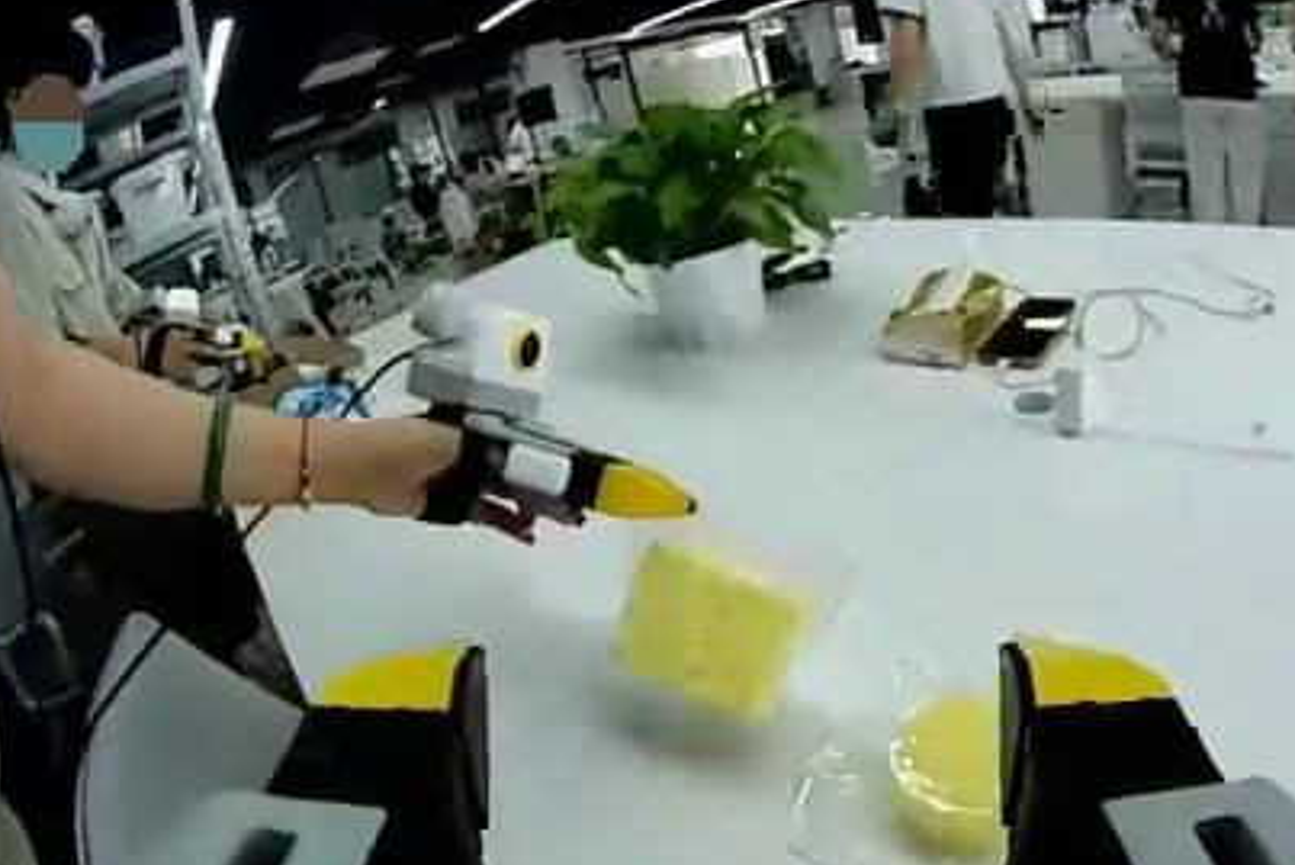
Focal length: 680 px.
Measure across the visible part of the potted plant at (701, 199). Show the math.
Real size ≈ 27.0 cm
Edges: (644, 266), (780, 108)
Size in pixels = sqrt((780 - 644)^2 + (266 - 108)^2) = 208 px
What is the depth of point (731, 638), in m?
0.312
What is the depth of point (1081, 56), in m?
4.616
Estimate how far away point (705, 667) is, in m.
0.318
